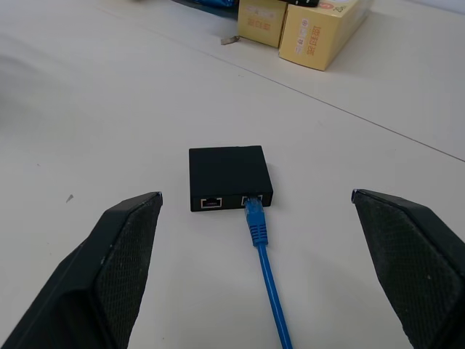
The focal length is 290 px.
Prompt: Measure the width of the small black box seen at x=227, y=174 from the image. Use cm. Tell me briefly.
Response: In reality, the small black box seen at x=227, y=174 is 5.6 cm wide.

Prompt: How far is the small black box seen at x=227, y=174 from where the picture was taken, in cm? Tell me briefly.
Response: The camera is separated from the small black box seen at x=227, y=174 by 20.3 cm.

